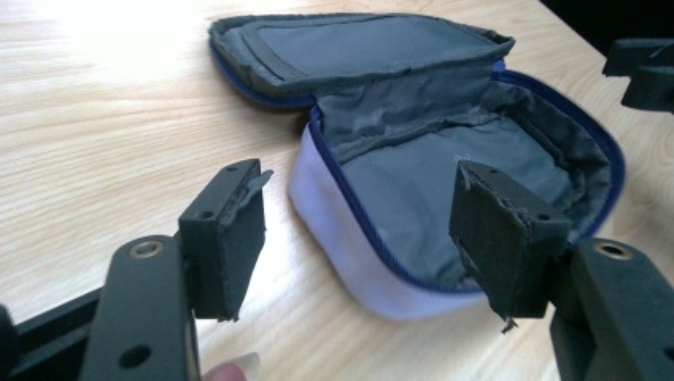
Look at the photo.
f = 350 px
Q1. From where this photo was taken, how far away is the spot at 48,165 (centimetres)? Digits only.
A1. 15.5

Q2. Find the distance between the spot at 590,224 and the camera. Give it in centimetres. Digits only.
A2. 20.3

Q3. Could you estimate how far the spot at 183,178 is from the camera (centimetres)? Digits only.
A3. 17.3

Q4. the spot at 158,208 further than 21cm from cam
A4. no

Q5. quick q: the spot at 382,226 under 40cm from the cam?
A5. yes

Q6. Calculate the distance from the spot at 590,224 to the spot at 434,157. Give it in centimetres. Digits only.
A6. 9.9

